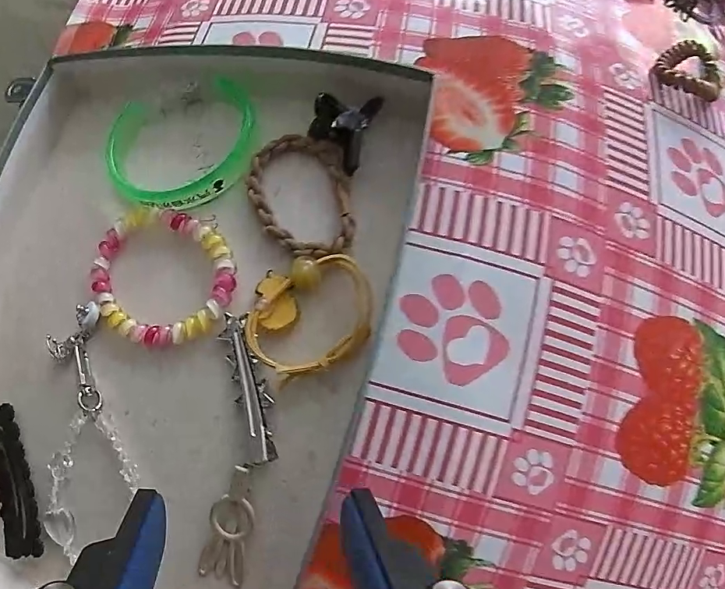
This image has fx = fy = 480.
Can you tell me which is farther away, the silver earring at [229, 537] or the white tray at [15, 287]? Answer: The white tray is more distant.
